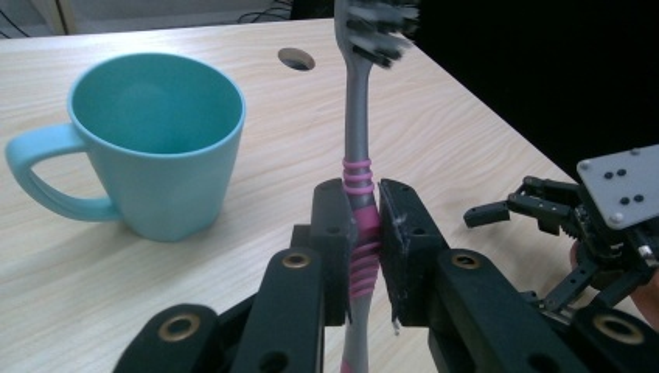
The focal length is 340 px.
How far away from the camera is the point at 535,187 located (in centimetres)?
30.4

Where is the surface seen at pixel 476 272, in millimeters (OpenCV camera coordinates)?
(30, 17, 68)

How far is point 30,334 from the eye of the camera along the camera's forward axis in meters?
0.183

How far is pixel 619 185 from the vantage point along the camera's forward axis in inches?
8.69

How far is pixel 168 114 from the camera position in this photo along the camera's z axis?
234 mm

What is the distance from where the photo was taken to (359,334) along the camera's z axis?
0.108 m

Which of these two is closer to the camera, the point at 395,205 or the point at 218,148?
the point at 395,205

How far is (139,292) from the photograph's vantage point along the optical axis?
8.36 inches

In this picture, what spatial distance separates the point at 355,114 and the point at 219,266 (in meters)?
0.186

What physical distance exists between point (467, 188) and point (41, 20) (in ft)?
5.329

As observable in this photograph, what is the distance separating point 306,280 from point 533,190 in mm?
307

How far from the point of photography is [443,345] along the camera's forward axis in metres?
0.072

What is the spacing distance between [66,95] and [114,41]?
9.5 centimetres

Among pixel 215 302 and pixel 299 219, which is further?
pixel 299 219

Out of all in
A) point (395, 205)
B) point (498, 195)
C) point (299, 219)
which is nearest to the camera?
point (395, 205)

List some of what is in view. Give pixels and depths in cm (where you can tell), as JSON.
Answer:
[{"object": "grey-and-pink toothbrush", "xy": [356, 167], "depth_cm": 9.6}, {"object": "teal mug", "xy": [156, 146]}]

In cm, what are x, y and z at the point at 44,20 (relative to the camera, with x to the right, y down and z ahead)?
(-106.5, -61.9, 125.0)

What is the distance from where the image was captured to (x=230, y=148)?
0.191m
